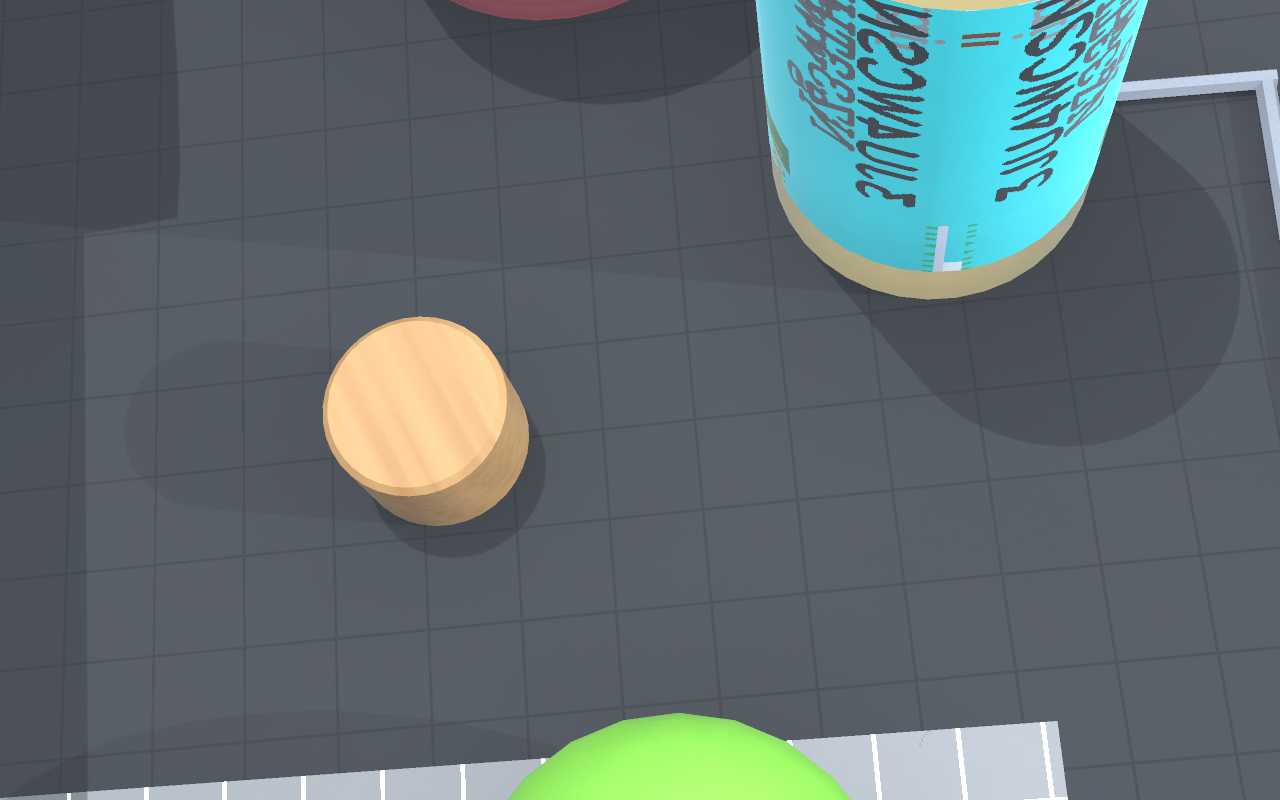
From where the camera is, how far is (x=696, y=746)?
0.271 metres

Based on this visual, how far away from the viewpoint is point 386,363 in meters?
0.327

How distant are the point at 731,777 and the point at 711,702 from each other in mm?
62

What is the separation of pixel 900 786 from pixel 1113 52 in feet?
0.448

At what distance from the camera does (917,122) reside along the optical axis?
0.897 feet

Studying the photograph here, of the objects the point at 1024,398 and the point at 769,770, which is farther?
the point at 1024,398

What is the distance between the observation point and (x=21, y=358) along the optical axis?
0.365 meters

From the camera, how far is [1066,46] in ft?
0.838

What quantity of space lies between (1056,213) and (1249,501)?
6.5 centimetres

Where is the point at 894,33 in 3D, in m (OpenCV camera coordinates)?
(0.037, -0.053, 0.249)

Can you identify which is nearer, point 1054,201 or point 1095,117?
point 1095,117

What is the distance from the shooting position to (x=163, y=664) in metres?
0.341

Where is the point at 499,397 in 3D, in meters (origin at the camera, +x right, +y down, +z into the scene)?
(-0.026, 0.000, 0.322)

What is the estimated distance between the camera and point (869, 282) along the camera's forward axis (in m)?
0.345

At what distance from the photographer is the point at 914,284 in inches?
13.36

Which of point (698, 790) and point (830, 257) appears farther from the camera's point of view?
point (830, 257)

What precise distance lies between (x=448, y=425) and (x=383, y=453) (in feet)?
0.043
